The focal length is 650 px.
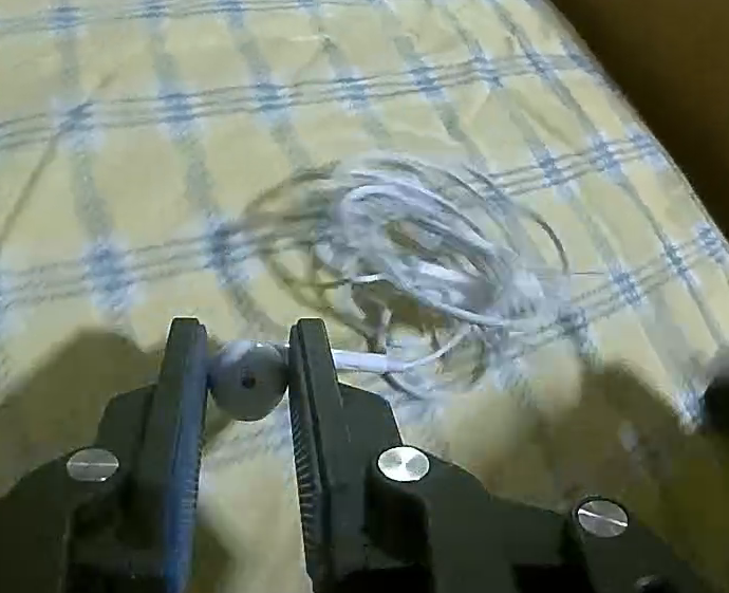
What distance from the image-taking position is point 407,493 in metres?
0.08

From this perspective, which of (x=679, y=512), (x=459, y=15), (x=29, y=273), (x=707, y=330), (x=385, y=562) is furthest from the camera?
(x=459, y=15)

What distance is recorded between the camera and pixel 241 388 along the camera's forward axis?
0.12 metres

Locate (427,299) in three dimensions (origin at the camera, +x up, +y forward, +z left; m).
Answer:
(-0.001, 0.169, -0.016)

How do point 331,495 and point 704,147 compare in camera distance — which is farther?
point 704,147

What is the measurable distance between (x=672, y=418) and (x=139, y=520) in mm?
157

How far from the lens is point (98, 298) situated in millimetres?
140

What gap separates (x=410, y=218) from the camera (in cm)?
18.2

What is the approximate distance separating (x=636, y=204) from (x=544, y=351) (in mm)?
80

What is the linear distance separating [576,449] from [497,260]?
58mm

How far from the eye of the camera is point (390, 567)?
0.245 ft

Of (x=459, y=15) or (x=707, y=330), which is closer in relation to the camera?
(x=707, y=330)

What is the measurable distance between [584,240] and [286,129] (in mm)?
100

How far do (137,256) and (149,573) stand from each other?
94mm

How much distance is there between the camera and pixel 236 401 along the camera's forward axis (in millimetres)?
124

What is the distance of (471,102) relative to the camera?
0.21 m

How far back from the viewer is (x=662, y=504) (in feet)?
0.54

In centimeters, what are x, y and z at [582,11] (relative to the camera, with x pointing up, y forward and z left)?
(13.0, 28.1, -11.0)

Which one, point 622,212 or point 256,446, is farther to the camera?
point 622,212

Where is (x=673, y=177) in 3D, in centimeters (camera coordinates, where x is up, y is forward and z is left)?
(4.1, 23.6, -12.4)

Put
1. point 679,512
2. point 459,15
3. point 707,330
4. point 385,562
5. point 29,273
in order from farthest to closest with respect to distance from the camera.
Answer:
1. point 459,15
2. point 707,330
3. point 679,512
4. point 29,273
5. point 385,562

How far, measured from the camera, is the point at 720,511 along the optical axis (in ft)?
0.55

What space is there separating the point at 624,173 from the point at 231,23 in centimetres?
15.0
